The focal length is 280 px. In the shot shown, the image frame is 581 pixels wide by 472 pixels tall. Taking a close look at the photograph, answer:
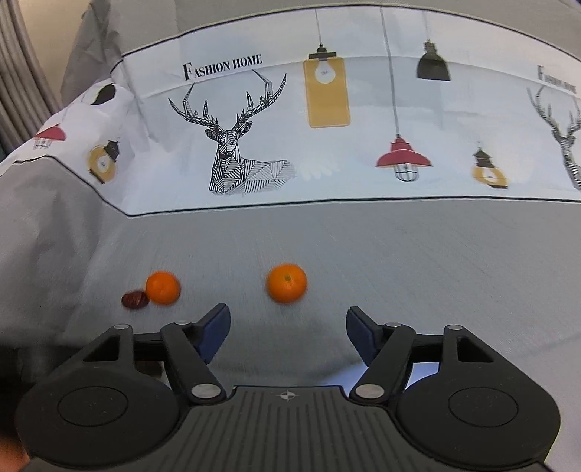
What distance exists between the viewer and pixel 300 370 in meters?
0.218

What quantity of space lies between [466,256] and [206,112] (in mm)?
425

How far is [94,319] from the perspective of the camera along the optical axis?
0.886ft

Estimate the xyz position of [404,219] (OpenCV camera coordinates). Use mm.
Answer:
(133, -20, 307)

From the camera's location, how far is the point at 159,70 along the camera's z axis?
367 millimetres

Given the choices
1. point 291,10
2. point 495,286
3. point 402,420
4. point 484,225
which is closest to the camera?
point 402,420

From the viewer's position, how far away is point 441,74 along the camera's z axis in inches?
12.73

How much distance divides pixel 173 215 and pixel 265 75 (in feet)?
0.823

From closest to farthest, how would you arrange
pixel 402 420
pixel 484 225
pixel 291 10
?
pixel 402 420
pixel 484 225
pixel 291 10

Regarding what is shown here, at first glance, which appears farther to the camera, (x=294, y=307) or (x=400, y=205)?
(x=400, y=205)

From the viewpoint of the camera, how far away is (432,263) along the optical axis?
0.865ft

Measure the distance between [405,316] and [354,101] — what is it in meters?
0.303

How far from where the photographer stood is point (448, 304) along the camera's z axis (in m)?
0.231

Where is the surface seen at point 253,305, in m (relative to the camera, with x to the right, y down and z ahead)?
(-0.036, 0.068, 0.266)

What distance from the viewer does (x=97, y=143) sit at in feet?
1.094

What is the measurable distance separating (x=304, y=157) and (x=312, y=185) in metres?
0.051

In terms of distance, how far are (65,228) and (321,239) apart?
335mm

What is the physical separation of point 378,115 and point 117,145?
0.411 m

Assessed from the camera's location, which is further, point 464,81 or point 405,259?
point 464,81

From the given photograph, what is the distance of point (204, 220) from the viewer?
35.4 centimetres

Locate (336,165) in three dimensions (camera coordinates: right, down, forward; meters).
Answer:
(0.064, -0.097, 0.374)

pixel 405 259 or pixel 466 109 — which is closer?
pixel 405 259

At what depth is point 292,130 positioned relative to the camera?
38.8 cm
